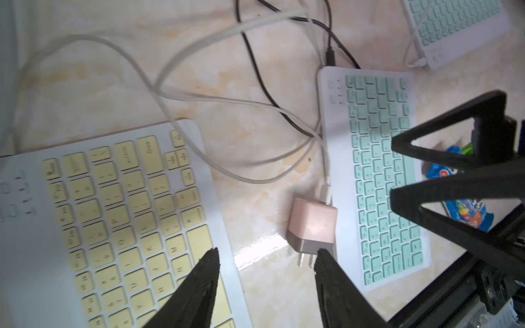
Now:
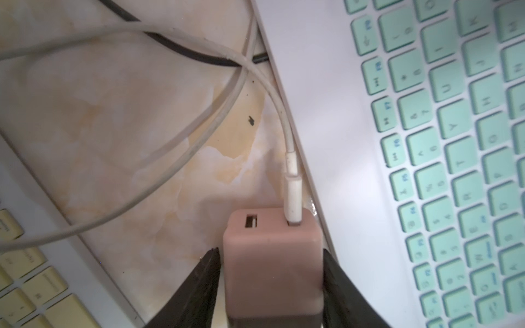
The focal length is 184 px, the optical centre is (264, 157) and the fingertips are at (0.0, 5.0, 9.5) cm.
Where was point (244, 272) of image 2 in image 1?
[311, 219]
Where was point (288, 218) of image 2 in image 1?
[325, 201]
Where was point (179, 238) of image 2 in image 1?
[265, 206]
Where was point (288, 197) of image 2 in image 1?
[327, 194]
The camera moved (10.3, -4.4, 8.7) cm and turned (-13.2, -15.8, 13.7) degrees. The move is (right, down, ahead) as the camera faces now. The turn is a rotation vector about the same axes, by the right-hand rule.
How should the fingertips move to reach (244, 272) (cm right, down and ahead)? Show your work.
In image 1: (311, 219)
Lens distortion: small
Without the rotation = (311, 219) rotated by (13.2, 15.8, -13.7) degrees = (377, 159)
Shift in x = 377 - 244 = 133 px
Pixels from centre = 377 - 264 = 113 px
Depth = (focal length × move right - pixels from centre × move ahead) / shift = (184 × 10.3 - 113 × 8.7) / 133 = (1895.2 - 983.1) / 133 = 912.1 / 133 = 6.9 cm
Right of the camera ≈ -0.7 cm
Down from the camera ≈ 4.1 cm
Offset = (right, down, depth) - fingertips = (-0.7, 4.1, 6.9) - (0.0, 5.0, 9.5) = (-0.7, -0.9, -2.6) cm
Would the fingertips close on that exact spot? no
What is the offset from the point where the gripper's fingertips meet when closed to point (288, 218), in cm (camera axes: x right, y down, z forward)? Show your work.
In image 1: (325, 201)
Lens distortion: small
Without the rotation = (325, 201) rotated by (13.2, 15.8, -13.7) degrees = (391, 137)
Shift in x = 391 - 288 = 103 px
Pixels from centre = 391 - 264 = 127 px
Depth = (focal length × move right - pixels from centre × move ahead) / shift = (184 × 10.3 - 127 × 8.7) / 103 = (1895.2 - 1104.9) / 103 = 790.3 / 103 = 7.7 cm
Right of the camera ≈ 1.0 cm
Down from the camera ≈ 2.4 cm
Offset = (right, down, depth) - fingertips = (1.0, 2.4, 7.7) - (0.0, 5.0, 9.5) = (1.0, -2.6, -1.8) cm
Would the fingertips close on that exact spot? no
